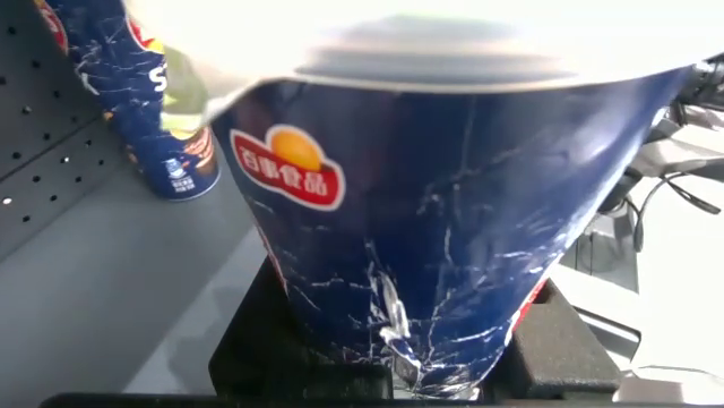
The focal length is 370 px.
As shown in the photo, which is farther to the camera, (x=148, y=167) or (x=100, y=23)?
(x=148, y=167)

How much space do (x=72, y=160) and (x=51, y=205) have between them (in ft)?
0.136

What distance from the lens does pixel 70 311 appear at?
0.270 metres

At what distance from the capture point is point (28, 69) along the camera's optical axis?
0.265 meters

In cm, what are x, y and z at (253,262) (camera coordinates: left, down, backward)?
(9.1, 4.4, -31.1)

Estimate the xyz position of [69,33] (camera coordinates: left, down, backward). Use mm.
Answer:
(177, -106, -224)

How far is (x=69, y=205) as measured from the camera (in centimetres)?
32.5

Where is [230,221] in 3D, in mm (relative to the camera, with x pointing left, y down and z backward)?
(119, 11, -336)

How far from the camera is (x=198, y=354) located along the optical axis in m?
0.260

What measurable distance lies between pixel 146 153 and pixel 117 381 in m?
0.166

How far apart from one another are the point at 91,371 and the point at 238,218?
152 mm

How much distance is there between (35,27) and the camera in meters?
0.261

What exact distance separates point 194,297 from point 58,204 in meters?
0.150

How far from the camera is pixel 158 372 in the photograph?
0.820 ft

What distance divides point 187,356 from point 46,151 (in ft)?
0.654

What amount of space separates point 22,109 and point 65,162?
0.052 metres

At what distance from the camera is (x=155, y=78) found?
0.256 metres

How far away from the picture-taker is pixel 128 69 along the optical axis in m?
0.243

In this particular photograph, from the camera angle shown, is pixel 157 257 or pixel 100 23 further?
pixel 157 257

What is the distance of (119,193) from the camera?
34.1 cm
